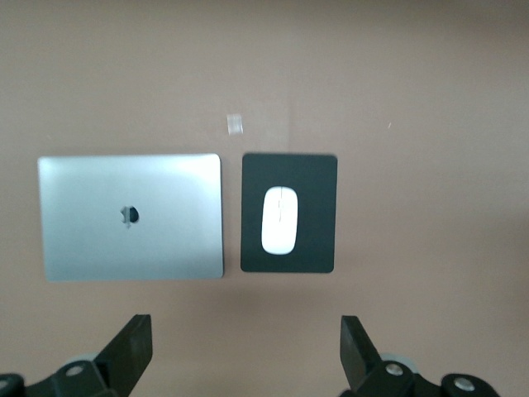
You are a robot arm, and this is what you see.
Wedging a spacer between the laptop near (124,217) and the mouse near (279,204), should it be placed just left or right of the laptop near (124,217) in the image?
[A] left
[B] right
B
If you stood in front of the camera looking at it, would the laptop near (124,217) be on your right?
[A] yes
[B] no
A
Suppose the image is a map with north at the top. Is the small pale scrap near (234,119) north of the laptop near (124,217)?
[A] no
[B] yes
B
